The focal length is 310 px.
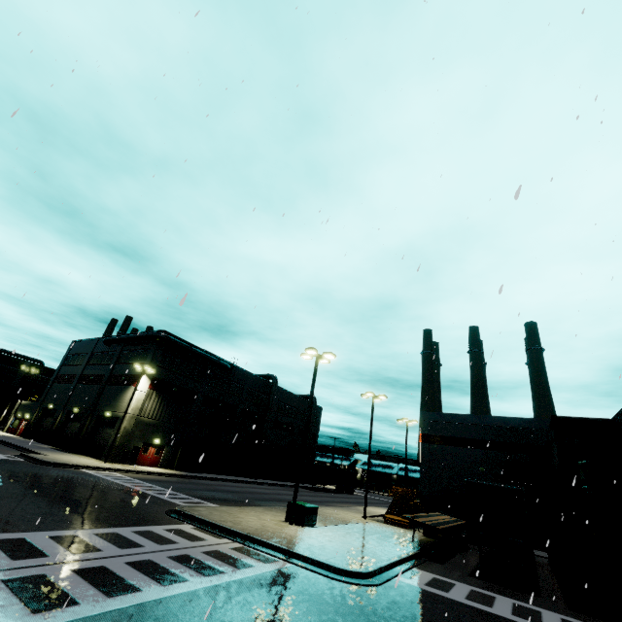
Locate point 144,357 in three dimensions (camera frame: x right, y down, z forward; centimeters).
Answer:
(-2043, 566, 3812)

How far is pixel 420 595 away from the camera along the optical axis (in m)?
10.6

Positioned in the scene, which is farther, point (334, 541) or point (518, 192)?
point (334, 541)

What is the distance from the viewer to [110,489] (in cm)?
1927

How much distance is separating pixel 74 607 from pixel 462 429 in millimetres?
35661

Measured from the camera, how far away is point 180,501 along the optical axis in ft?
63.5

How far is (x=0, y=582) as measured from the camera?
6.57m

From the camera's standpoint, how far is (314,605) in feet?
27.0

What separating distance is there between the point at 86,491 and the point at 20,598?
1386 cm

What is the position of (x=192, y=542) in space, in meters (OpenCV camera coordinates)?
(-4.44, 8.71, 11.69)

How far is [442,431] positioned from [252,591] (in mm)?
31566

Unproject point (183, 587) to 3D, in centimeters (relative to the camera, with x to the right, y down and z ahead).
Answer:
(-325, 703, 790)

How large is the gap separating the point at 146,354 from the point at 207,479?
16.5 m

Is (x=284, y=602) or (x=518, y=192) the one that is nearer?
(x=518, y=192)

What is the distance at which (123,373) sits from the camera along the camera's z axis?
1516 inches

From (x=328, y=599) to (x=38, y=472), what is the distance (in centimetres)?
2182

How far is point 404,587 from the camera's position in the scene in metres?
11.1

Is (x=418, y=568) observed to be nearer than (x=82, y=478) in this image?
Yes

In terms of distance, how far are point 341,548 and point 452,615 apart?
553cm

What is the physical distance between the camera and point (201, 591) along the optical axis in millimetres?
7875

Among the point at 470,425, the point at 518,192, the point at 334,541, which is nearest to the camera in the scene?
the point at 518,192

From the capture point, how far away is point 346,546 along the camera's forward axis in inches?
565

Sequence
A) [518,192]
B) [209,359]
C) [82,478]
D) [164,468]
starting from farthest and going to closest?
[209,359] → [164,468] → [82,478] → [518,192]
